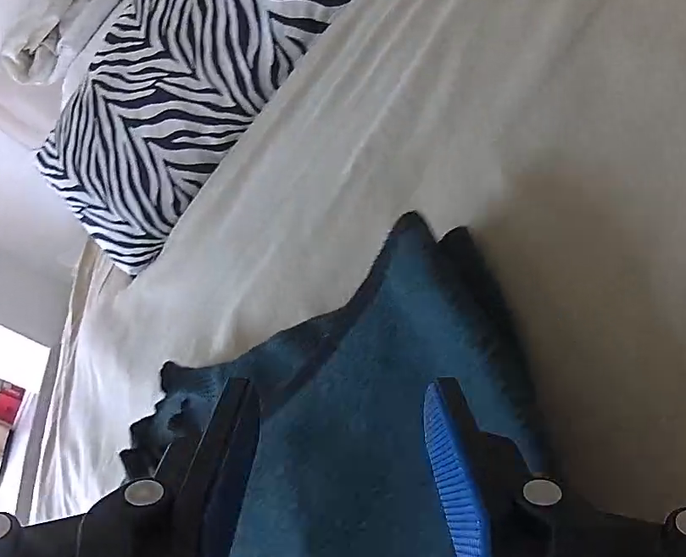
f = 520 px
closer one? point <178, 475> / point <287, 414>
Point <178, 475>

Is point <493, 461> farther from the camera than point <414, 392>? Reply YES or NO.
NO

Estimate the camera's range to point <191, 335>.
0.411 m

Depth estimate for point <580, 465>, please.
0.129 m

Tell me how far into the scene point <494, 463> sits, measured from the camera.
0.088 m

